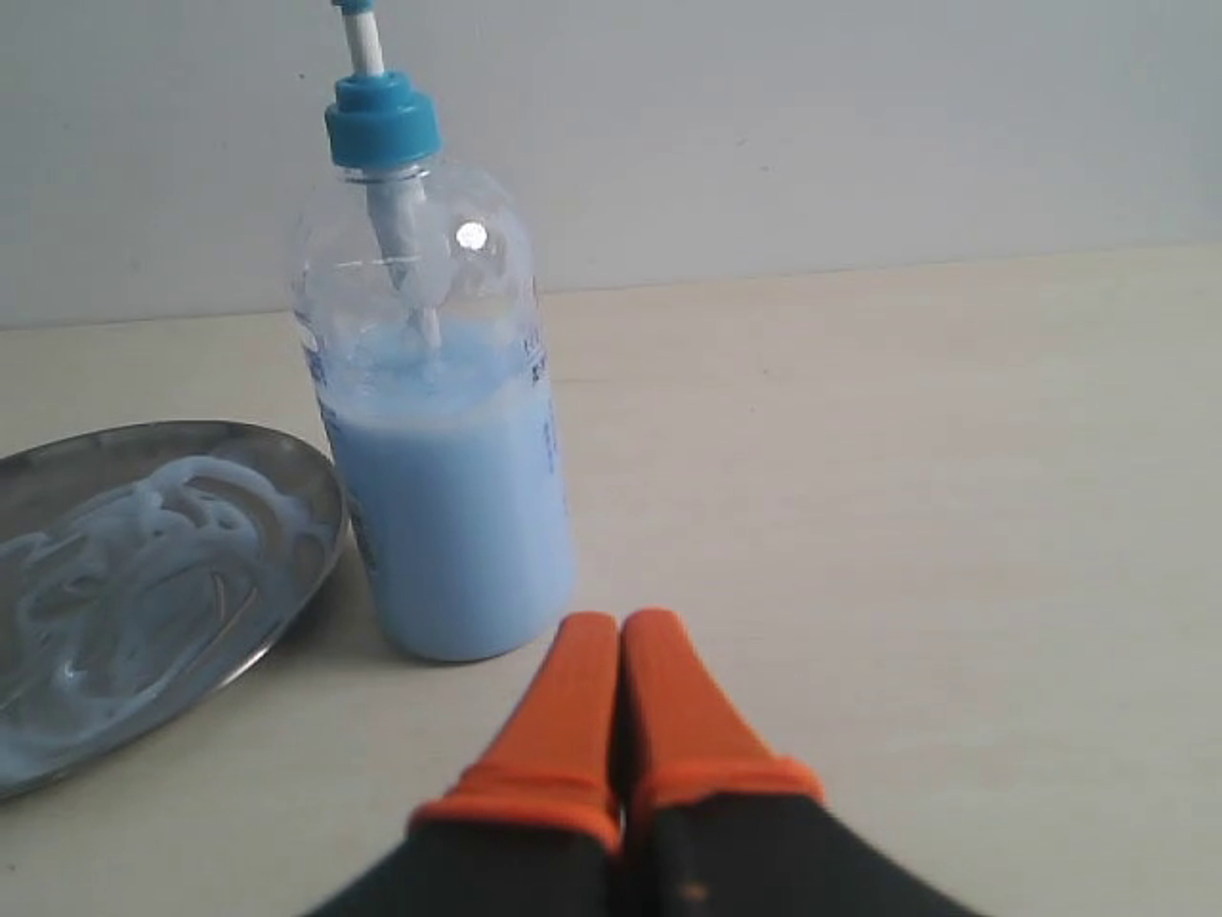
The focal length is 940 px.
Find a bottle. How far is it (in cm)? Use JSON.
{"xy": [461, 516], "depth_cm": 34.0}
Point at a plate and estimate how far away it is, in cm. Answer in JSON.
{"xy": [287, 499], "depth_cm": 48.6}
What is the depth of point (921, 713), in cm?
34.0
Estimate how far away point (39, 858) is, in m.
0.322
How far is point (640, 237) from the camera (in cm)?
66.4
